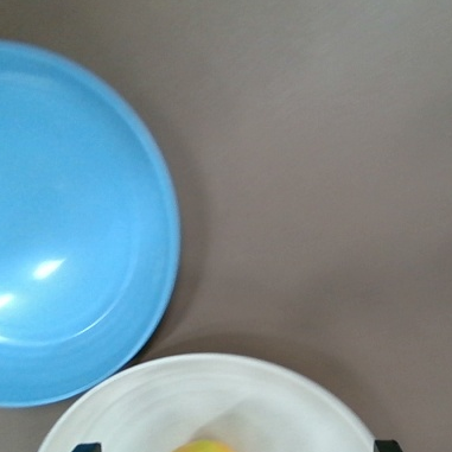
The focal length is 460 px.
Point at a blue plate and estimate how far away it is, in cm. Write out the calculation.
Position in the image: (32, 214)
Opposite edges: (32, 48), (32, 405)
Size in pixels = 405 - 48 = 357 px
Actual size ≈ 18.8 cm
Depth = focal length * actual size / size in pixels = 460 * 18.8 / 357 = 24.2 cm
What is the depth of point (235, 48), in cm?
25.6
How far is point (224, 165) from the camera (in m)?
0.265
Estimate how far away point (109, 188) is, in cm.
25.3
